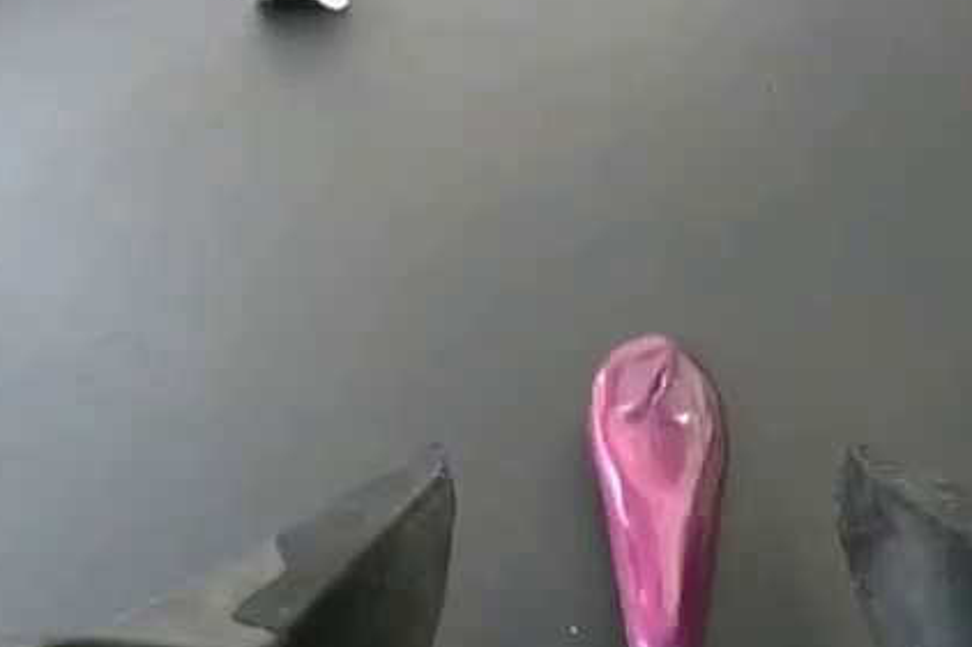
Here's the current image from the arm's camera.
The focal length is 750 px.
Q: fingertip offset to the purple eggplant in gripper frame?
Answer:
0.2cm right / 0.6cm down / 0.3cm forward
